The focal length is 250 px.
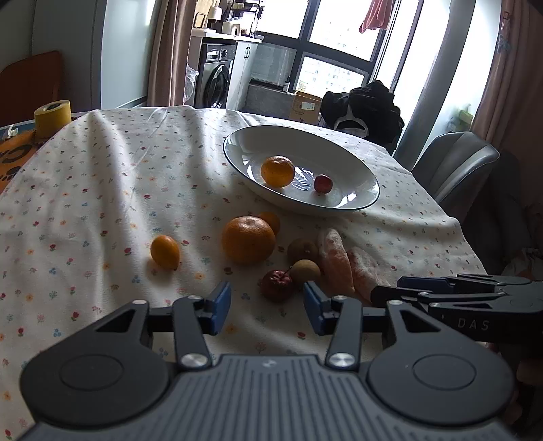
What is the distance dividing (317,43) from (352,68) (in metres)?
0.47

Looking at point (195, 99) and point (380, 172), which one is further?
point (195, 99)

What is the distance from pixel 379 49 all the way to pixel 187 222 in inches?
111.60

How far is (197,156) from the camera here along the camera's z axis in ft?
1.05

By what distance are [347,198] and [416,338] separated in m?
0.28

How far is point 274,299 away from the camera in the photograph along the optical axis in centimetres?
19.0

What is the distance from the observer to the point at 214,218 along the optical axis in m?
0.24

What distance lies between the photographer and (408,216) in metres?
0.34

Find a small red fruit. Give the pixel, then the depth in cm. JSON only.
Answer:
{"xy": [322, 183], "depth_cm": 30.7}

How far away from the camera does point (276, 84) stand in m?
2.57

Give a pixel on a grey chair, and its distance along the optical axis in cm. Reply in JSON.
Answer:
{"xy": [455, 163], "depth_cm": 92.2}

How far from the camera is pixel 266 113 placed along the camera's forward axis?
2.68 metres

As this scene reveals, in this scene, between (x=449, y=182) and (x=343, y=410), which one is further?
(x=449, y=182)

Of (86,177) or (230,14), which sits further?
(230,14)

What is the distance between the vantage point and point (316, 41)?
7.050ft

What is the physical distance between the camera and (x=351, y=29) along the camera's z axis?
1957mm

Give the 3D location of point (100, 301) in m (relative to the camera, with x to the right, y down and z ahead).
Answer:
(-0.125, 0.056, 0.152)

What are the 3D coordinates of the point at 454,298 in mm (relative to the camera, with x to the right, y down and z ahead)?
(123, 48, 128)

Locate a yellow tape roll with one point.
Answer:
(52, 117)

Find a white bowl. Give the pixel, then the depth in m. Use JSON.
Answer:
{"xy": [353, 166], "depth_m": 0.355}

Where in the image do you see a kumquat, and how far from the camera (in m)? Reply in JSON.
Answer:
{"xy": [164, 252], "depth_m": 0.183}

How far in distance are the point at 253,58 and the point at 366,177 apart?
8.462 ft
